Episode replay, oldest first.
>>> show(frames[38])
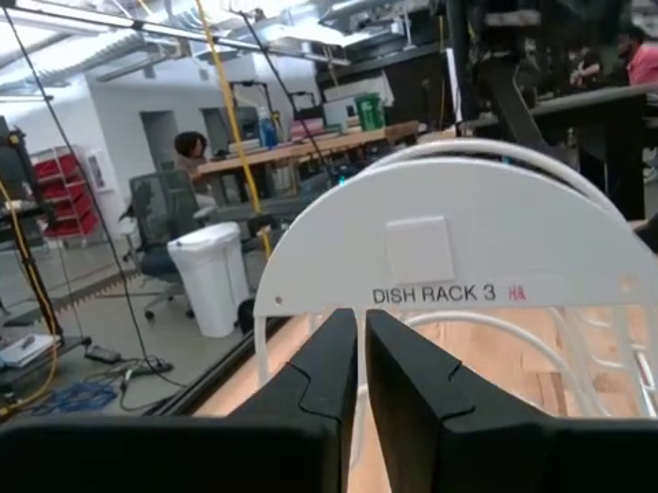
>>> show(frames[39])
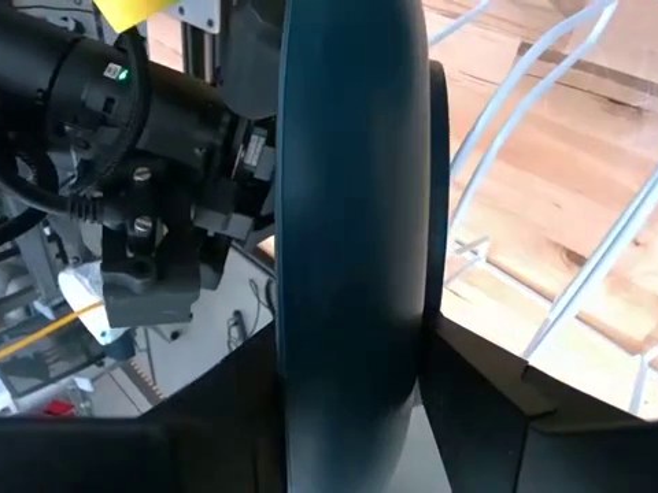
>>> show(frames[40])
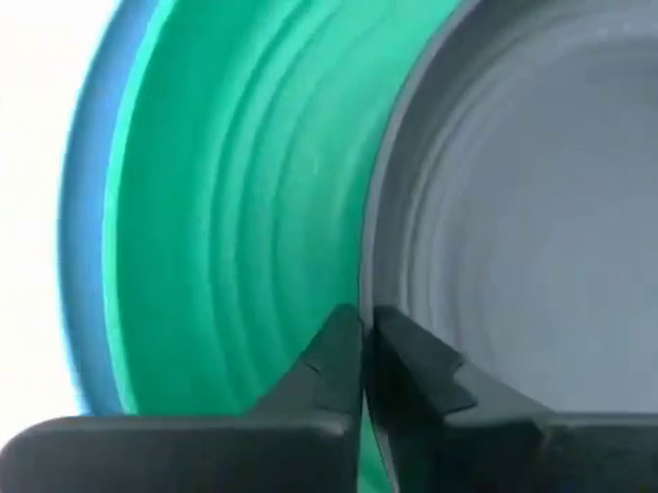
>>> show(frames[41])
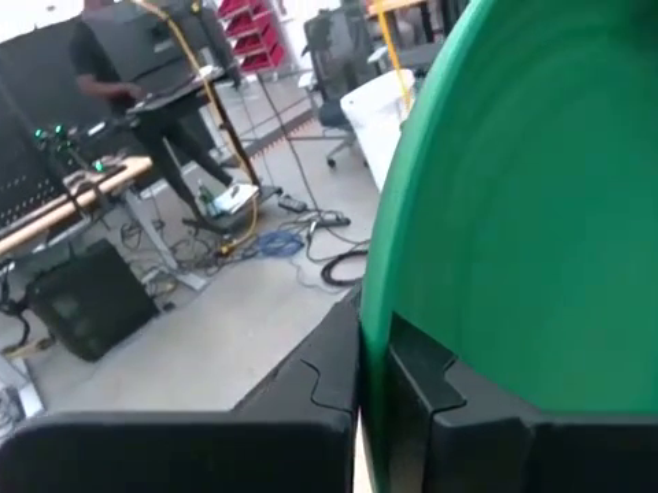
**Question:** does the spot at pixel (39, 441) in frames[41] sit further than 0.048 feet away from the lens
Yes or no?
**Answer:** yes

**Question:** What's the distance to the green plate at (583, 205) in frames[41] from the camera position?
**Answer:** Close to 0.5 feet.

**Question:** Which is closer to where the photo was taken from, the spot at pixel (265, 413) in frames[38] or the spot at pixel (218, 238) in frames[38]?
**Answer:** The spot at pixel (265, 413) in frames[38] is nearer the lens.

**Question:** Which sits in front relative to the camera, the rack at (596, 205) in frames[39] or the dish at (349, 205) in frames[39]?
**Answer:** The dish is in front.

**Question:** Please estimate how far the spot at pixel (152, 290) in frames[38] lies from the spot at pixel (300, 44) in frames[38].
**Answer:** Somewhere around 9.7 feet.

